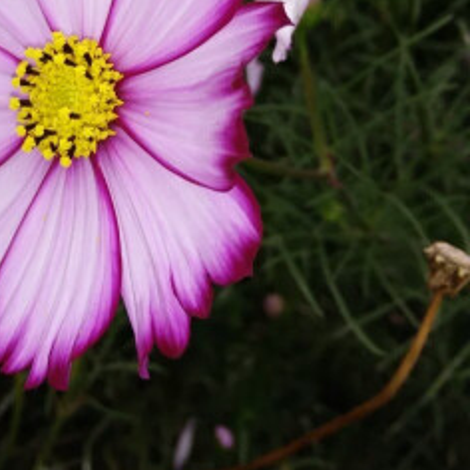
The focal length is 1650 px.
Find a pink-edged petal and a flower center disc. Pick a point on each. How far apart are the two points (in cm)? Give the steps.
Pink-edged petal: pixel (174, 243), depth ≈ 21.1 cm
Flower center disc: pixel (66, 98), depth ≈ 22.0 cm
Gap across the image ≈ 2.3 cm
Depth gap = 22.0 - 21.1 = 0.9 cm
Total distance = √(gap across the image² + depth gap²) = √(2.3² + 0.9²) = 2.5 cm
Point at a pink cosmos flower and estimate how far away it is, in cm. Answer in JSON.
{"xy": [76, 102], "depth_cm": 22.1}
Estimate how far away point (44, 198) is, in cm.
22.3
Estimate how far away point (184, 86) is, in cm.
21.1
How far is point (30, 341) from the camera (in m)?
0.212
